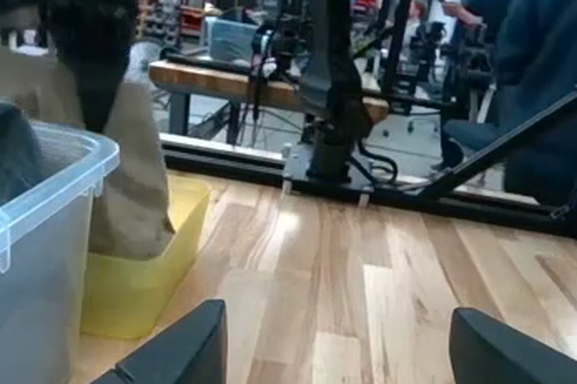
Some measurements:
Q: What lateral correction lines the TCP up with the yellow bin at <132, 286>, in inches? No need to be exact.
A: left 6 inches
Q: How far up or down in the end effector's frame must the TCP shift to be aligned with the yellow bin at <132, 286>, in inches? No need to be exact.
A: down 4 inches
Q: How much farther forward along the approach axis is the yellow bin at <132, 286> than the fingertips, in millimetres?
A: 260 millimetres
